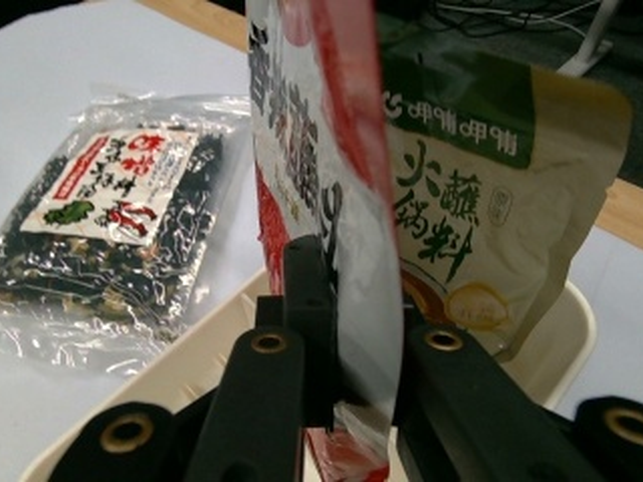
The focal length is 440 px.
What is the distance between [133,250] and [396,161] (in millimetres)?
186

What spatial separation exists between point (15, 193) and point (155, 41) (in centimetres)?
24.3

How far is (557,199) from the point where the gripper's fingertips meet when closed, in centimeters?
9.3

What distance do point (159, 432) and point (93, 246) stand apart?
0.268 m

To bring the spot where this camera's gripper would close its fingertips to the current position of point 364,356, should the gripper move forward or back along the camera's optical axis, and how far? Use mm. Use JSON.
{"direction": "back", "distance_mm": 40}

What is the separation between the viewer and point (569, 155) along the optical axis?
0.143 metres

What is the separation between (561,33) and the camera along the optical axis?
1636 mm

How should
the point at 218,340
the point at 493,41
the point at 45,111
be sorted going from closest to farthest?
the point at 218,340 → the point at 45,111 → the point at 493,41

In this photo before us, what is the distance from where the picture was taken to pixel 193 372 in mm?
237

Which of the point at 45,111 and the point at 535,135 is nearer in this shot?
the point at 535,135

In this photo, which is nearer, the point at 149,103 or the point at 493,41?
the point at 149,103

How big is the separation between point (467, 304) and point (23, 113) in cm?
46.0

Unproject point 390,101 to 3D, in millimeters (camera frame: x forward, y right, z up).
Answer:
(186, 29, 59)

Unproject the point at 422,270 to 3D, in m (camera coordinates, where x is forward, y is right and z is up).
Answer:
(0.216, 0.049, -0.014)

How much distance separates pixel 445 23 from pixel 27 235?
5.850 ft

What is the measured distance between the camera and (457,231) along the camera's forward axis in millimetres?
198

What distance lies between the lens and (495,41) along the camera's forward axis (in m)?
1.626

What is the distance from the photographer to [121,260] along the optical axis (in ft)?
0.926

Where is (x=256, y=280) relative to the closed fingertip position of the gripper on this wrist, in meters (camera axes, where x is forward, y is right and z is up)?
(0.127, -0.037, -0.015)

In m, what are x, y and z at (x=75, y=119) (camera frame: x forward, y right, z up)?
(0.414, -0.244, 0.120)

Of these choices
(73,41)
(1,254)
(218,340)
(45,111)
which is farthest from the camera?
(73,41)

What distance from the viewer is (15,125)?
0.413m

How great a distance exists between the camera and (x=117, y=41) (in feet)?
1.621

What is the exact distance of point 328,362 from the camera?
3.10 inches

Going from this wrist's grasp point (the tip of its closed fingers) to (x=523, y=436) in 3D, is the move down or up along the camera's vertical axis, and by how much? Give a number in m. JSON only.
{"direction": "down", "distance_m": 0.017}

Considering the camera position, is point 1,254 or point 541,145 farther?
point 1,254
